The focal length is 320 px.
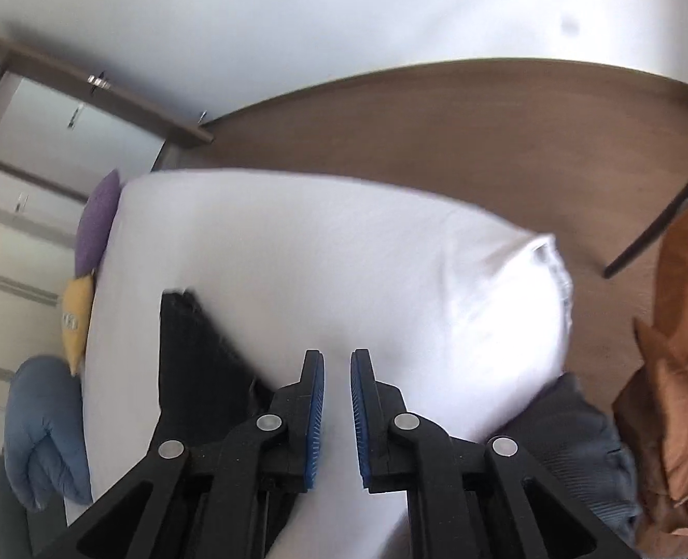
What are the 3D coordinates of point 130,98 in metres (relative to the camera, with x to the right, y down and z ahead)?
(-1.471, -1.261, 1.594)

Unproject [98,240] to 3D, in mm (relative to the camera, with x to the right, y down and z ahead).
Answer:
(-883, -144, 904)

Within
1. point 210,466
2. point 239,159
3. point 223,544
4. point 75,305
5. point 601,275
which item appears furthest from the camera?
point 239,159

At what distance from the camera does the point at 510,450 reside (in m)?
0.064

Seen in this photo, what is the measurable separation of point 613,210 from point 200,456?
0.947 metres

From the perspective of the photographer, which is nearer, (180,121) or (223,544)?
(223,544)

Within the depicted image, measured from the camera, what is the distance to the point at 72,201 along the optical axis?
85.75 inches

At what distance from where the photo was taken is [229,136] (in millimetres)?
1974

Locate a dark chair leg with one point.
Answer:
(656,235)

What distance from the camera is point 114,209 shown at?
0.928 m

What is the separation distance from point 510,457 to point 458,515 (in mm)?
23

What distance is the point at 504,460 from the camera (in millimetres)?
61

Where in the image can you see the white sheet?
[345,255]

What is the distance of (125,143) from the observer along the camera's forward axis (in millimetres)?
2514

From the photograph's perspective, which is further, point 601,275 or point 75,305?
point 75,305

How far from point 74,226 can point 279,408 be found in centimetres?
332.8

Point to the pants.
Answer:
(199, 359)

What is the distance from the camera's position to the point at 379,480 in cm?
6.7

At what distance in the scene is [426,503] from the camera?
2.01 inches

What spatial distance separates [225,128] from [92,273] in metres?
1.545
